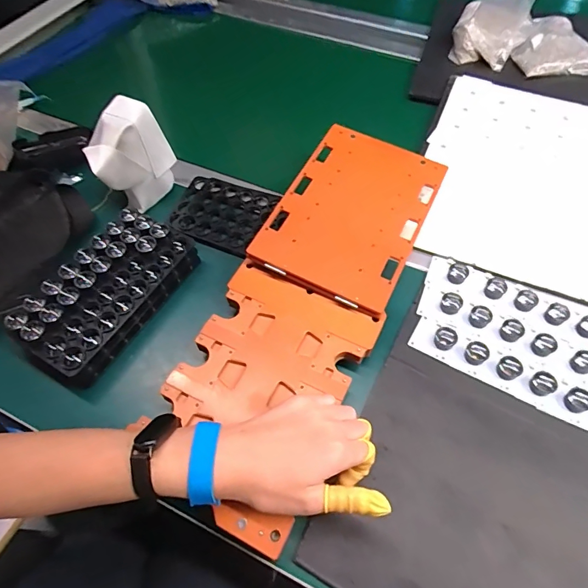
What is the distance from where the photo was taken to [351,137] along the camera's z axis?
55.0 centimetres

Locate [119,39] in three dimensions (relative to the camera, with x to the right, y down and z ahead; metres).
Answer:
(-0.350, -0.512, 0.848)

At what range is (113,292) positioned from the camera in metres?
0.457

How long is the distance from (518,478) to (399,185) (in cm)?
33.3

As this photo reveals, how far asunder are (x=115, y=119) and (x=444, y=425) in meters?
0.485

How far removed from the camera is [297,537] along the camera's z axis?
14.32 inches

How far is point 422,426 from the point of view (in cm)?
41.5

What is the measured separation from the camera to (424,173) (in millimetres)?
519

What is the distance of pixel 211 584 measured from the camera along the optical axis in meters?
0.460

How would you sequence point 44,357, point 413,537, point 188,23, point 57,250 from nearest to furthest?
1. point 413,537
2. point 44,357
3. point 57,250
4. point 188,23

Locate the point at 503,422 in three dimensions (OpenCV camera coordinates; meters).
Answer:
(0.206, 0.126, 0.414)

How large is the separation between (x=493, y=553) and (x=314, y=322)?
0.833 feet

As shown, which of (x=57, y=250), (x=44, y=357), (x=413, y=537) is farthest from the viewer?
(x=57, y=250)

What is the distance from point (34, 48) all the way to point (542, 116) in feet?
2.853

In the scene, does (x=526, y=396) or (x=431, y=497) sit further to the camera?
(x=526, y=396)

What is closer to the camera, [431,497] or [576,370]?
[431,497]

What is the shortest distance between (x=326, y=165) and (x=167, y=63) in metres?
0.649

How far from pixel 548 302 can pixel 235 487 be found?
38.8 cm

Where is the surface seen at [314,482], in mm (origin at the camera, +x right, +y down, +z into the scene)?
(16, 144, 321)

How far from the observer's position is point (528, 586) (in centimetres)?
34.3

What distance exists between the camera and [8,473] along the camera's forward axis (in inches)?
13.30

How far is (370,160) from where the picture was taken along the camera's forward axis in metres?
0.531

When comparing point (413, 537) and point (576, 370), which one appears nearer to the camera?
point (413, 537)
